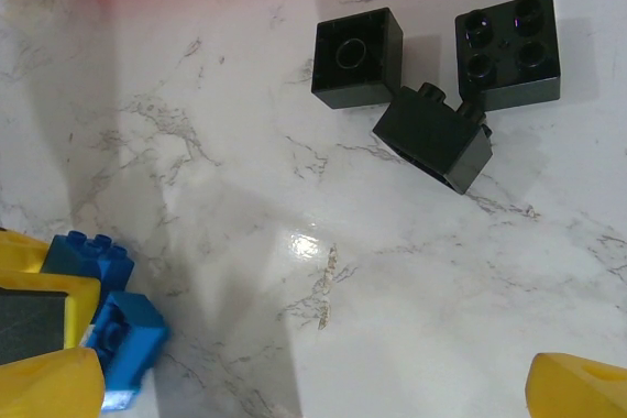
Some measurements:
My fingers reach the square black lego seen at (508, 68) once I move 64 mm right, 54 mm up and 82 mm forward.
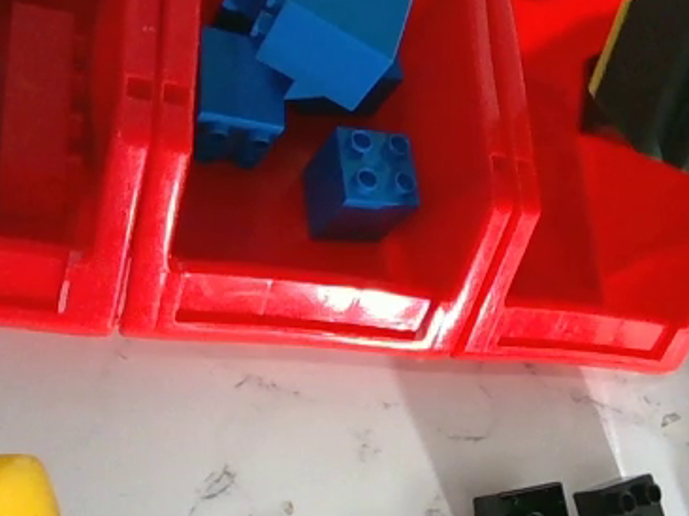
My fingers reach the blue brick seen at (330, 29) once I move 32 mm left, 24 mm up and 171 mm forward.
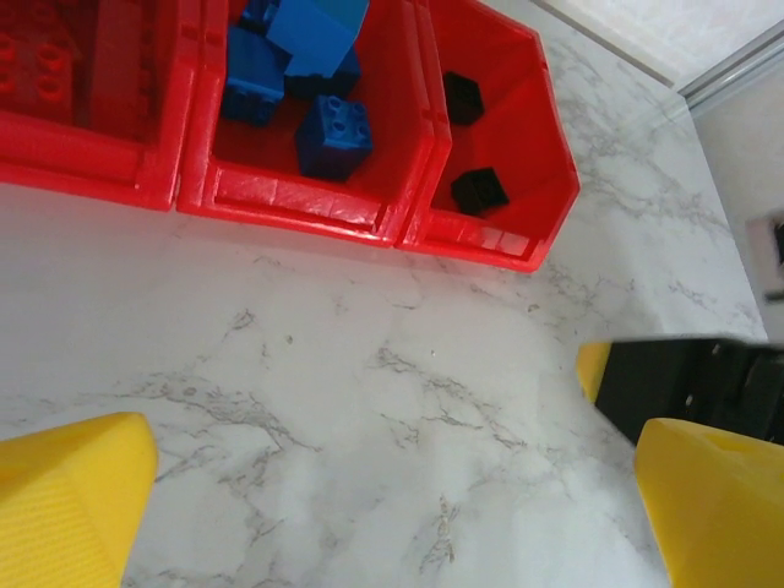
My fingers reach the blue lego seen at (333, 137) once I move 37 mm left, 15 mm up and 211 mm forward.
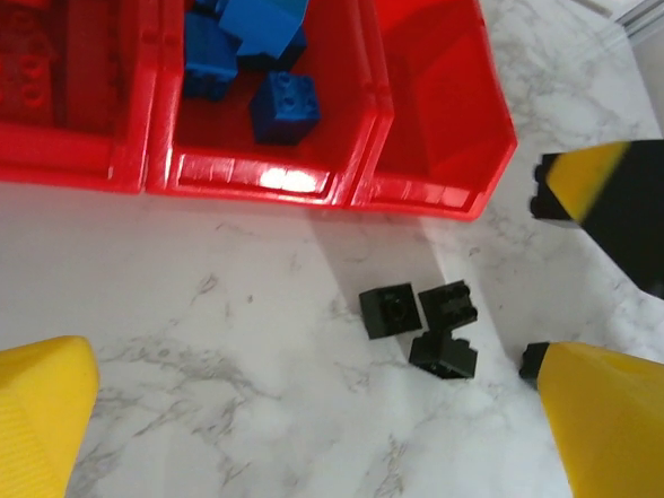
My fingers reach the blue lego seen at (284, 107) once I move 23 mm left, 2 mm up and 201 mm forward.
